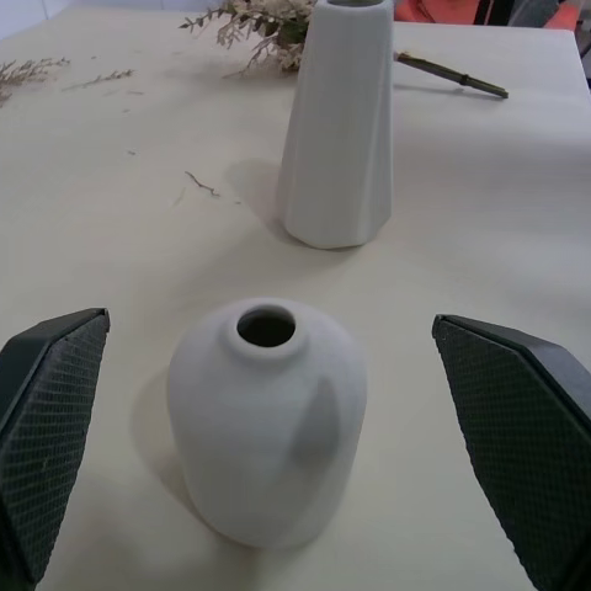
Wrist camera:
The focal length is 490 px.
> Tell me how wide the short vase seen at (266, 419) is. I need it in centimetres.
6.0 centimetres.
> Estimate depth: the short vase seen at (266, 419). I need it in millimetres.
134 millimetres.
